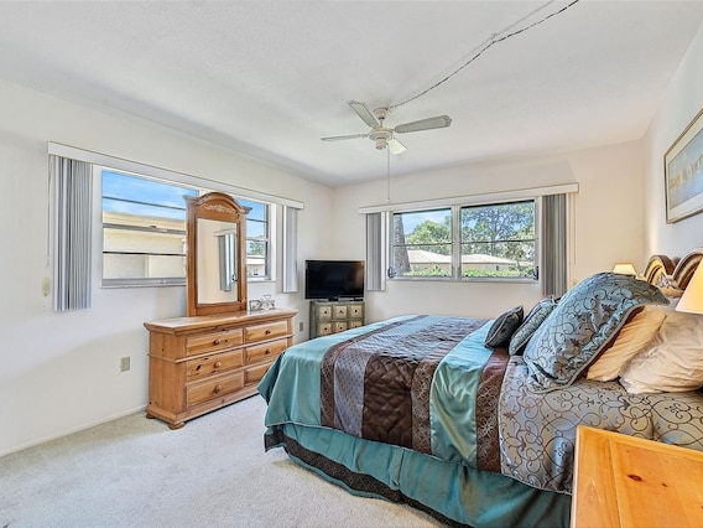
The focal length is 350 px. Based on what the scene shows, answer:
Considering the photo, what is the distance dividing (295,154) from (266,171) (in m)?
0.60

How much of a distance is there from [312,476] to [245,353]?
1532 mm

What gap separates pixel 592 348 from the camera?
1.51 metres

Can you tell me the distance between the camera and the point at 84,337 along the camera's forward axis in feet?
9.17

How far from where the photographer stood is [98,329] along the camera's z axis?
9.42 ft

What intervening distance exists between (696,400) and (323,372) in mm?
1685

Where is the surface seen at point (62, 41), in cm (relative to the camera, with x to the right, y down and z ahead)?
(-166, -128, 201)

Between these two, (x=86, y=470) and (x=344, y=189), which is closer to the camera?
(x=86, y=470)

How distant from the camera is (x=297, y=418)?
2.16 m

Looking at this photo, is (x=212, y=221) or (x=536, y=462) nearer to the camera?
(x=536, y=462)

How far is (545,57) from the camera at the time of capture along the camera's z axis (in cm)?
219

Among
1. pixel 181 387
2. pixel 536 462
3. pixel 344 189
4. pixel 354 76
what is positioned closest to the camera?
pixel 536 462

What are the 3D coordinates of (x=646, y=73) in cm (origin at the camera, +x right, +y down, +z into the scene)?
(199, -128, 237)

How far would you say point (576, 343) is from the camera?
1.55m

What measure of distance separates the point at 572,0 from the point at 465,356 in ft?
6.20

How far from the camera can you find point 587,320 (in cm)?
155

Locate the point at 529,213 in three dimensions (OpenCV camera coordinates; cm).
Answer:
(215, -61, 425)

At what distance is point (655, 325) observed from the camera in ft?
4.85

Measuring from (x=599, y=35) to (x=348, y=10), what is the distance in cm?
143

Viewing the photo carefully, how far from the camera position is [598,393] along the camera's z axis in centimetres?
146

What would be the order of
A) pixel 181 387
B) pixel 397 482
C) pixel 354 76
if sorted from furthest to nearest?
1. pixel 181 387
2. pixel 354 76
3. pixel 397 482

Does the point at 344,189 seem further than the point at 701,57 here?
Yes

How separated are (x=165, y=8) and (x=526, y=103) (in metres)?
2.54
